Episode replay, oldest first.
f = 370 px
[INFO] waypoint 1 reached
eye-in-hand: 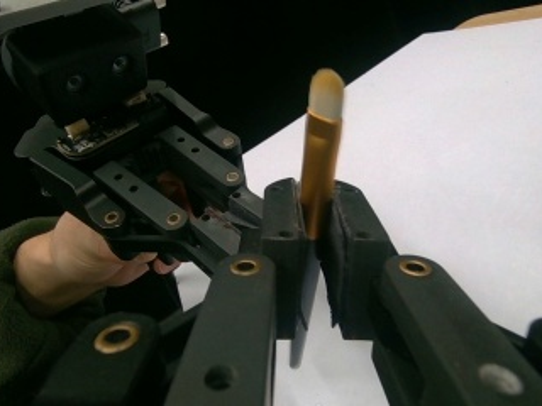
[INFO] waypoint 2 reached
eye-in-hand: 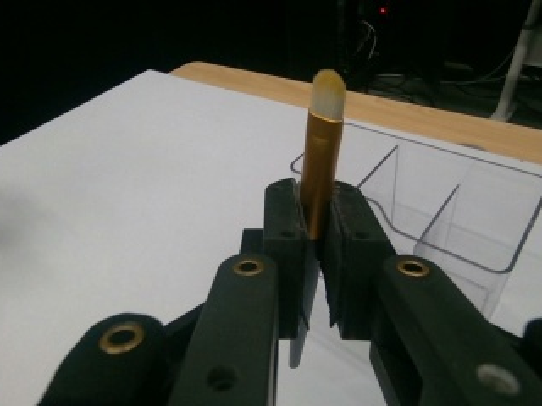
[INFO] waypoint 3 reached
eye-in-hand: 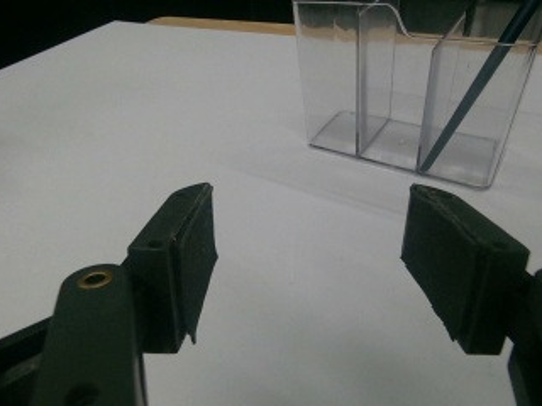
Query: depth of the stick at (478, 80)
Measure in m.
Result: 0.176 metres
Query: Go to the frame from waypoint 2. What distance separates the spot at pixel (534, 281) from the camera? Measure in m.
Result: 0.252 metres
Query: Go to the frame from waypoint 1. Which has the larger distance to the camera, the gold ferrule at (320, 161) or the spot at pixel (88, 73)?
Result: the spot at pixel (88, 73)
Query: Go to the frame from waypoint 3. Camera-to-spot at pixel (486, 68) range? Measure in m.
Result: 0.170 metres
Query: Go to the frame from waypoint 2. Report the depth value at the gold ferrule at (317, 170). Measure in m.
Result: 0.090 metres
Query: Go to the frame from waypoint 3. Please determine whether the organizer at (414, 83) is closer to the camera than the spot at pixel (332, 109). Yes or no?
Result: yes
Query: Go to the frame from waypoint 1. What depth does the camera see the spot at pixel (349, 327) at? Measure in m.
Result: 0.080 metres
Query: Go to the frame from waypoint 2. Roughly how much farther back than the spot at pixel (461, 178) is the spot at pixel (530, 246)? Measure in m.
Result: 0.058 metres
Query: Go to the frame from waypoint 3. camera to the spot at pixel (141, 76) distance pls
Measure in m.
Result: 0.430 metres
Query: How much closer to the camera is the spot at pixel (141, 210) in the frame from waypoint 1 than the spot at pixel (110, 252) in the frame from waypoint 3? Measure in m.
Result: 0.081 metres
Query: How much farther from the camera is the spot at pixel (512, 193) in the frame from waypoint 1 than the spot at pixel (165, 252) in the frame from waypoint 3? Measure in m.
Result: 0.152 metres
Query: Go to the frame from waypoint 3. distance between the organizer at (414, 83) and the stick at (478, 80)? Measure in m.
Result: 0.032 metres
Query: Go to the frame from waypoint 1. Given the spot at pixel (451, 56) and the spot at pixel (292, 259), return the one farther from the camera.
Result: the spot at pixel (451, 56)
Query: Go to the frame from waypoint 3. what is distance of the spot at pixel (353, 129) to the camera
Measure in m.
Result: 0.241 metres
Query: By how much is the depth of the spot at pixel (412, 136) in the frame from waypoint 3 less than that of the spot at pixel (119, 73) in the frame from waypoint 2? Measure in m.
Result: 1.055 metres
